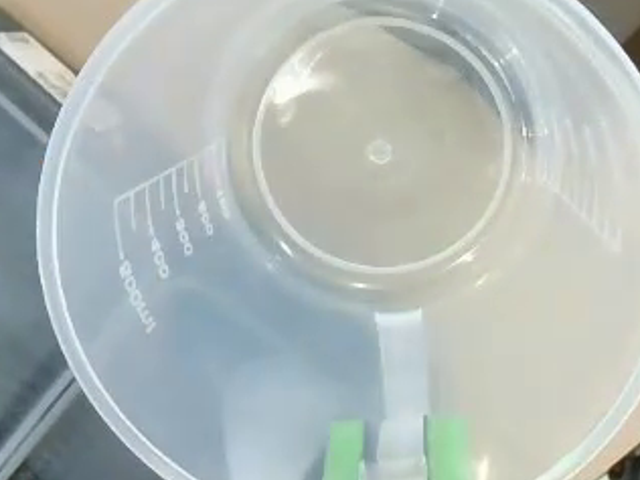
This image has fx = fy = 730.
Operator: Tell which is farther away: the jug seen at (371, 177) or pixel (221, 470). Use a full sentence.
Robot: Comparing how far the jug seen at (371, 177) and pixel (221, 470) are from the camera, the farther is the jug seen at (371, 177).
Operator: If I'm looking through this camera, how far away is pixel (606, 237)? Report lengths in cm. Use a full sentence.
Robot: Pixel (606, 237) has a depth from the camera of 13 cm.
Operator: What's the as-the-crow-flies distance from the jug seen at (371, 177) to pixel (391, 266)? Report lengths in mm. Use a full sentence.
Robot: A straight line from the jug seen at (371, 177) to pixel (391, 266) would be 25 mm long.
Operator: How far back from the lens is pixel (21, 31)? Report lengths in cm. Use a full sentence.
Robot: The z-distance from the camera to pixel (21, 31) is 44 cm.
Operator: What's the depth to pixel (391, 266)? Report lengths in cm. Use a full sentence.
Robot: From the lens, pixel (391, 266) is about 20 cm away.
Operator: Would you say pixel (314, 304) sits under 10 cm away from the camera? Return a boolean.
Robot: False
